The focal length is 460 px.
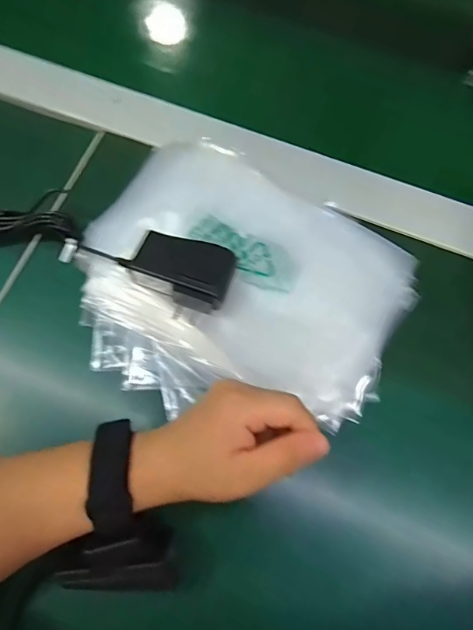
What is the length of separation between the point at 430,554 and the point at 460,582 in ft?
0.096

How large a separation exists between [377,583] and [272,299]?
0.280m

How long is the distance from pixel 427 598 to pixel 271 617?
0.140 m

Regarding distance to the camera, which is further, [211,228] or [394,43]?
[394,43]

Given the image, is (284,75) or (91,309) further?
(284,75)

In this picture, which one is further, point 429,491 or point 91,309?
point 429,491

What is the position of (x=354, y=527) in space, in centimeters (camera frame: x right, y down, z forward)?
(11.3, 20.4, 43.6)

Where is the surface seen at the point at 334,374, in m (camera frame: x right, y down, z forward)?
(0.071, 0.043, 0.329)

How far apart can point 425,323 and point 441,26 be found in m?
0.271

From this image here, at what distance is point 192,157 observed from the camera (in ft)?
1.348

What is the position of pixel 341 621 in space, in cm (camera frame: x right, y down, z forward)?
(9.4, 27.4, 40.8)

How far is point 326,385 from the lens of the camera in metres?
0.327

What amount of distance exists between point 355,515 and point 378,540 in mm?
28

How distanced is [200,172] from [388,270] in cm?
18.1

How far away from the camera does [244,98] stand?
43.7 cm

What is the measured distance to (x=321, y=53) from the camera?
0.423 m

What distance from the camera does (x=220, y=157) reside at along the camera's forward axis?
421 mm

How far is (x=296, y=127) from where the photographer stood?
1.475 ft

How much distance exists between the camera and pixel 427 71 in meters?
0.425

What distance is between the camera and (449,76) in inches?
16.85

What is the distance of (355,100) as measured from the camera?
438 mm
